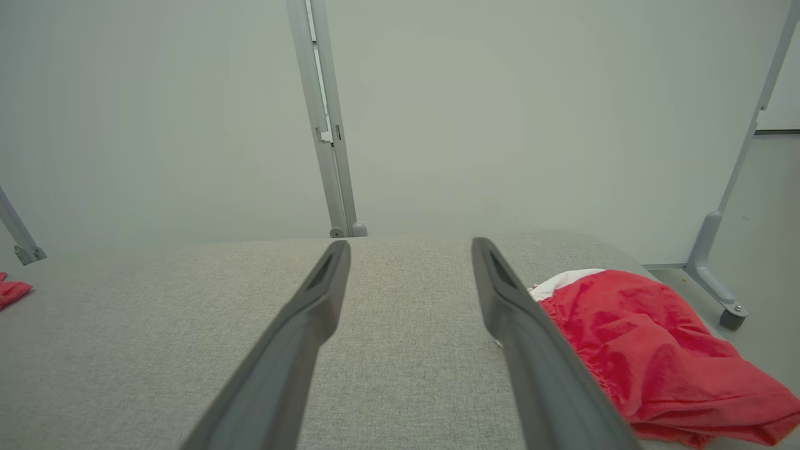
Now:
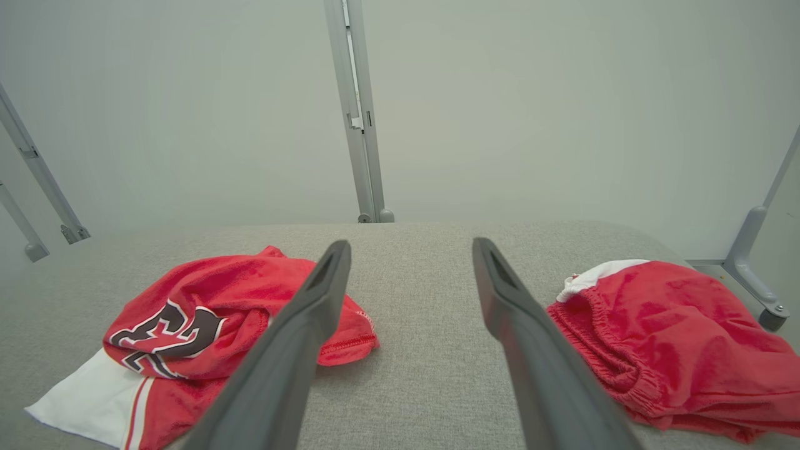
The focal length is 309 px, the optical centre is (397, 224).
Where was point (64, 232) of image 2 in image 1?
[17, 253]
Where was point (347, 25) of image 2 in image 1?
[313, 39]
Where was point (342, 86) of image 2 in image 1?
[310, 100]
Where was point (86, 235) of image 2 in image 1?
[42, 255]
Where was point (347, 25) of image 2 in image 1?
[314, 39]
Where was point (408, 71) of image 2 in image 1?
[376, 86]
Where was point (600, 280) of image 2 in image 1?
[556, 291]
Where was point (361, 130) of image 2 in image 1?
[331, 143]
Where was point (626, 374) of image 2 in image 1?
hidden
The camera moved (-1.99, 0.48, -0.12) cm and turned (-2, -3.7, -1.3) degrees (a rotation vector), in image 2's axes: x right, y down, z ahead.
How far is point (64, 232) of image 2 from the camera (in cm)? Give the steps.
Match in image 1: (17, 253)
Lens distortion: too large to triangulate
Depth by eye ≈ 101.4 cm
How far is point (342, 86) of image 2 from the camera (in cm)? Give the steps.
Match in image 1: (310, 100)
Lens distortion: small
With the camera's turn undone = (310, 100) rotated by (2, 3.7, 1.3) degrees = (333, 88)
Disparity in x = 333 - 342 = -9 px, too small to triangulate
Depth by eye ≈ 70.5 cm
